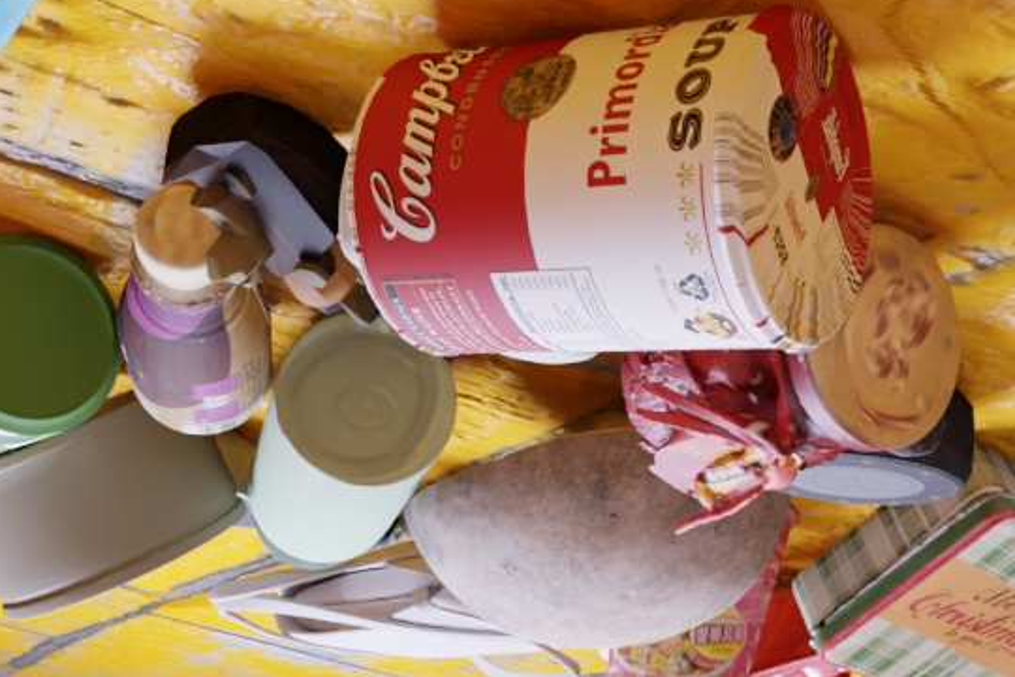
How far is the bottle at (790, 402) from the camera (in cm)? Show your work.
Edge pixels: (638, 436), (953, 304)
Physical span across the line of sight ~ 11.2 cm
Span in the image = sqrt((953 - 638)**2 + (436 - 304)**2) = 342 px
Focal length ~ 1720 px
Depth = focal length * physical span / span in the image = 1720 * 11.2 / 342 = 56.3 cm
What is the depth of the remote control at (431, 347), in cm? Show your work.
Edge pixels: (346, 176), (572, 366)
Physical span across the line of sight ~ 9.4 cm
Span in the image = sqrt((572 - 346)**2 + (366 - 176)**2) = 295 px
Depth = focal length * physical span / span in the image = 1720 * 9.4 / 295 = 54.8 cm
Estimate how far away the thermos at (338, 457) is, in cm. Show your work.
Edge pixels: (400, 337), (277, 558)
Physical span across the line of sight ~ 11.9 cm
Span in the image = sqrt((400 - 277)**2 + (558 - 337)**2) = 253 px
Depth = focal length * physical span / span in the image = 1720 * 11.9 / 253 = 80.9 cm
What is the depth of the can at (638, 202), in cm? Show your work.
Edge pixels: (341, 189), (872, 176)
Physical span across the line of sight ~ 14.4 cm
Span in the image = sqrt((872 - 341)**2 + (189 - 176)**2) = 531 px
Depth = focal length * physical span / span in the image = 1720 * 14.4 / 531 = 46.6 cm
